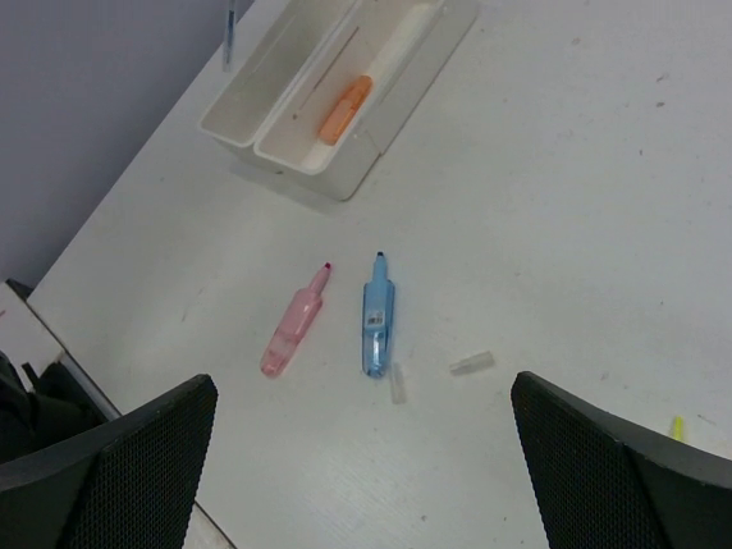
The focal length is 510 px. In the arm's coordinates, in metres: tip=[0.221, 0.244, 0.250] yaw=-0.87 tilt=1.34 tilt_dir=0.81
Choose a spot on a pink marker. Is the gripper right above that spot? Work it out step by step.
Pink marker: at (291, 335)
Where the gripper would land: (507, 474)
Error right in the image ≈ -0.172 m
Error up in the image ≈ 0.126 m
Image right, in the arm's axes = (cos(yaw), sin(yaw)) = (cos(-0.87), sin(-0.87)) = (0.645, -0.764)
Image up, in the arm's axes = (-sin(yaw), cos(yaw)) = (0.764, 0.645)
Move = error right × image right + error up × image up = -0.172 × (0.645, -0.764) + 0.126 × (0.764, 0.645) = (-0.015, 0.213) m
Goal = tip + move = (0.221, 0.244) + (-0.015, 0.213) = (0.206, 0.457) m
Length of the move = √((-0.015)² + 0.213²) = 0.214 m
Lined up (within 0.02 m)? 0.214 ≥ 0.02, so no
